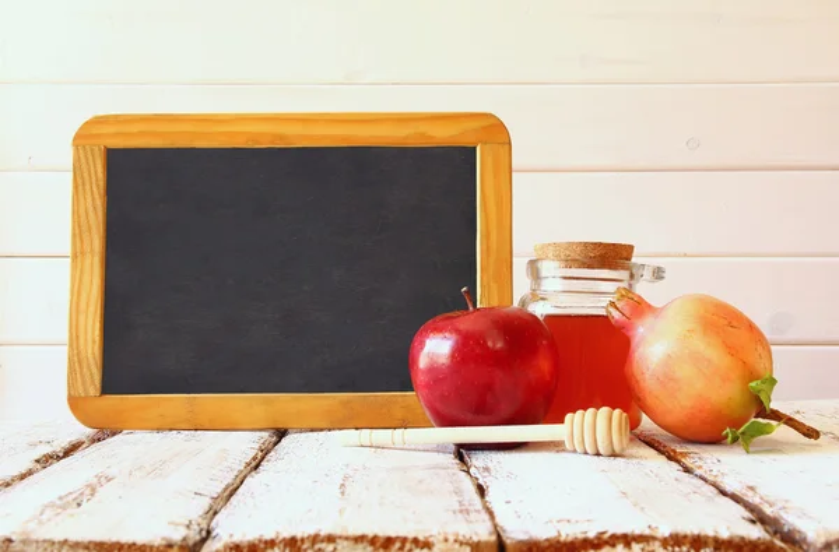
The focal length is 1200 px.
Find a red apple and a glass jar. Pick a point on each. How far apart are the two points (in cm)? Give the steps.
Red apple: pixel (484, 366), depth ≈ 61.6 cm
Glass jar: pixel (586, 320), depth ≈ 67.6 cm
Gap in the image plane ≈ 6.4 cm
Depth gap = 67.6 - 61.6 = 6.0 cm
Straight-line distance = sqrt(gap in the image plane^2 + depth gap^2) = sqrt(6.4^2 + 6.0^2) = 8.8 cm
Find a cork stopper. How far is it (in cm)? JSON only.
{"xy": [585, 252], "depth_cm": 66.8}
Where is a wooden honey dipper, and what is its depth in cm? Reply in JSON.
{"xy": [572, 432], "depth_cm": 59.0}
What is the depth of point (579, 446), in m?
0.592
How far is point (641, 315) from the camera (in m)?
0.649
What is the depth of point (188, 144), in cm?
70.9
